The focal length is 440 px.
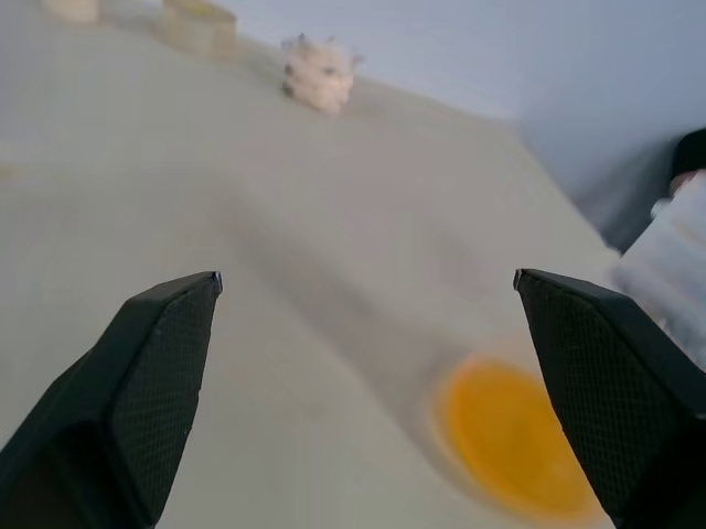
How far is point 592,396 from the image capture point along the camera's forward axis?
7.3cm

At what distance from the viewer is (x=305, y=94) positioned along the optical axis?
1.842 feet

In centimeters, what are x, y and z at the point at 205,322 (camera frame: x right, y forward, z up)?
(-3.1, 9.4, -1.3)

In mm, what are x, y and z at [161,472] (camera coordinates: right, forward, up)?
(-30, 70, -34)

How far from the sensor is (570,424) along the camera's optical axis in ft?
0.261

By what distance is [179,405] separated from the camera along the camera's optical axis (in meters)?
0.077

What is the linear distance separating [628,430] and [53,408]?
0.267 feet

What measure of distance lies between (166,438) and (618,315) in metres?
0.078

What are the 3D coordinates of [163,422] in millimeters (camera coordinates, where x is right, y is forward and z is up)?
(-30, 71, -26)

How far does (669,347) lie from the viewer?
0.066m

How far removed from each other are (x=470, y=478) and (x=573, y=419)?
0.165 meters

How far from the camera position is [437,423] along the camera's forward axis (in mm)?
244

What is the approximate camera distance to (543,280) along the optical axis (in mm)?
93

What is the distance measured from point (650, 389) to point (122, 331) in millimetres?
79

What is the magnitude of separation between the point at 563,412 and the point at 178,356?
0.072m

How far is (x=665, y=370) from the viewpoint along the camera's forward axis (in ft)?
0.201

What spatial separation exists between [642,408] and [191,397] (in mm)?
76

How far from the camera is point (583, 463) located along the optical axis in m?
0.076
